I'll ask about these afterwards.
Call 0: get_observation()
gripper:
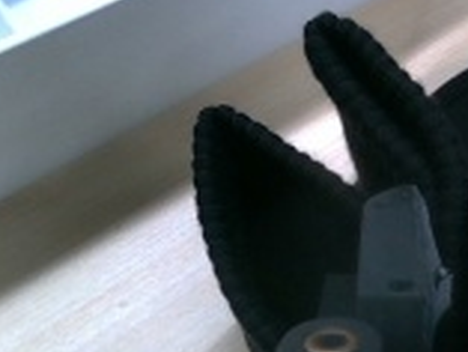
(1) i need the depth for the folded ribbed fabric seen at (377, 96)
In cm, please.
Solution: About 12.7 centimeters from the camera.
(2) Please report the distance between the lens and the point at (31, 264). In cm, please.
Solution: I'd estimate 21.1 centimeters.
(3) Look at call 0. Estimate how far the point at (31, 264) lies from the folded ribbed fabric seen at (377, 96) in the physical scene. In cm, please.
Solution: Somewhere around 12.9 centimeters.
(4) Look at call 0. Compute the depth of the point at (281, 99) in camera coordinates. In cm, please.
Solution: That's 23.8 centimeters.
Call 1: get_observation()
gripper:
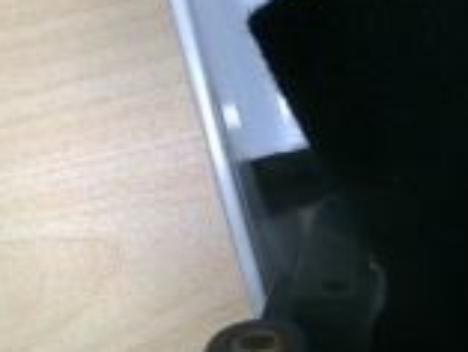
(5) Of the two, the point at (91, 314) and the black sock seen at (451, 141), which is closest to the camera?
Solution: The black sock seen at (451, 141) is nearer.
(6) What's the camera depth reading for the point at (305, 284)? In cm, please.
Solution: About 7.7 centimeters.
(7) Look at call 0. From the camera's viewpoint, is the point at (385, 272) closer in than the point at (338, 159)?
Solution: Yes
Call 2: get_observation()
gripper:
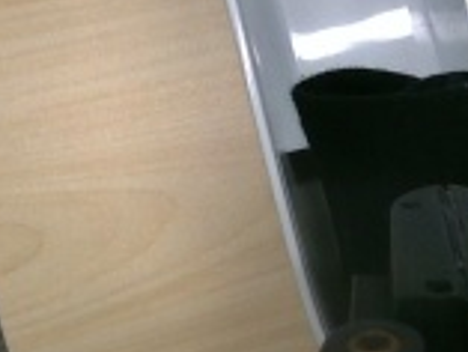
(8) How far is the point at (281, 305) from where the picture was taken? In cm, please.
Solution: Approximately 23.9 centimeters.
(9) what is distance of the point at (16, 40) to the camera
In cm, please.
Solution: I'd estimate 24.9 centimeters.
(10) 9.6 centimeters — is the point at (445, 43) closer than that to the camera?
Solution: No
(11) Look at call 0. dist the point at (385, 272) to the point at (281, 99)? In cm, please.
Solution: Roughly 16.4 centimeters in a straight line.
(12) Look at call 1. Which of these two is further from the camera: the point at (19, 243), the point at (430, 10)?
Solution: I think the point at (19, 243).
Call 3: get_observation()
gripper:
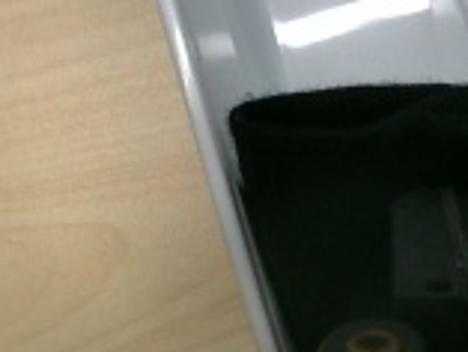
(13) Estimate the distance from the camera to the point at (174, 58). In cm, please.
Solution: About 10.1 centimeters from the camera.
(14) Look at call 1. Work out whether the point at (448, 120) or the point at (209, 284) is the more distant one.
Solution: The more distant is the point at (209, 284).
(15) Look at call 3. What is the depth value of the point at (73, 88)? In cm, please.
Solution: Its depth is about 18.6 centimeters.
